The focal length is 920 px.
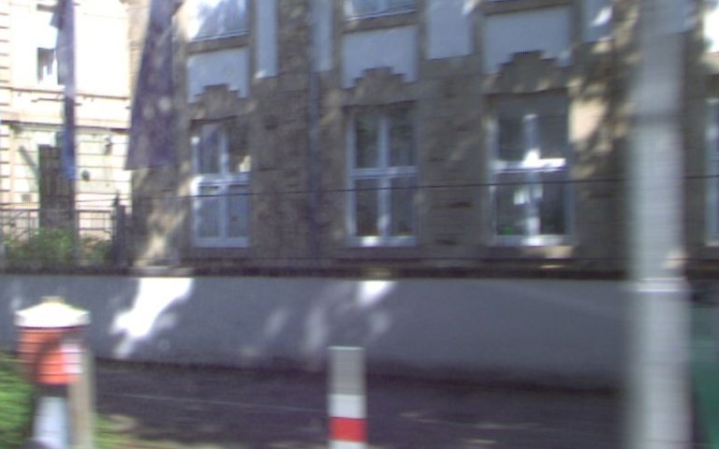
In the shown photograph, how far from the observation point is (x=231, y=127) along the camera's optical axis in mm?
17210

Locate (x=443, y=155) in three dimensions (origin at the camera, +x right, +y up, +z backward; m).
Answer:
(1.27, 1.05, -14.92)

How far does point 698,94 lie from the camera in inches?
533

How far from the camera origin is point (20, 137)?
81.6ft

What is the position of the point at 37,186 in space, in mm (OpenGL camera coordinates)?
(-9109, 1037, -25148)

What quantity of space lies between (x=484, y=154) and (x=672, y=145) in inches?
430

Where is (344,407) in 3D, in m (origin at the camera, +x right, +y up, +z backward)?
(-0.15, -1.44, -7.57)

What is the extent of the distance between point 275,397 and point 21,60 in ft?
65.2

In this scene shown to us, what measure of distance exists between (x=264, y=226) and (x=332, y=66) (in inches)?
115

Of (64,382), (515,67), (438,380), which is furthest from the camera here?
(515,67)

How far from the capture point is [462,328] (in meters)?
8.48

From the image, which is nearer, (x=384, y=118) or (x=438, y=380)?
(x=438, y=380)

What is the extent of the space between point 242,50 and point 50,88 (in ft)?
36.5

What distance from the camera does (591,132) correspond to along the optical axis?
14054 millimetres

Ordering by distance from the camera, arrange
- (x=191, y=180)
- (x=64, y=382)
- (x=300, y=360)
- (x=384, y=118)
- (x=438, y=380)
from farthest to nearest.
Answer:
(x=191, y=180) → (x=384, y=118) → (x=300, y=360) → (x=438, y=380) → (x=64, y=382)

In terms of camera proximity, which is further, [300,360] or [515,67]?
[515,67]

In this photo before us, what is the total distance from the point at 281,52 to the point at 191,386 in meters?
8.54

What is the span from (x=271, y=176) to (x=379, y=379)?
7871mm

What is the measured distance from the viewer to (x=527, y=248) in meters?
14.3

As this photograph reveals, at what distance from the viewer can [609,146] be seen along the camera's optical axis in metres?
14.0

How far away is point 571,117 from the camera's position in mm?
14356

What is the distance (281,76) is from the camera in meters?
16.0

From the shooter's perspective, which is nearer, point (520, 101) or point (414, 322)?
point (414, 322)
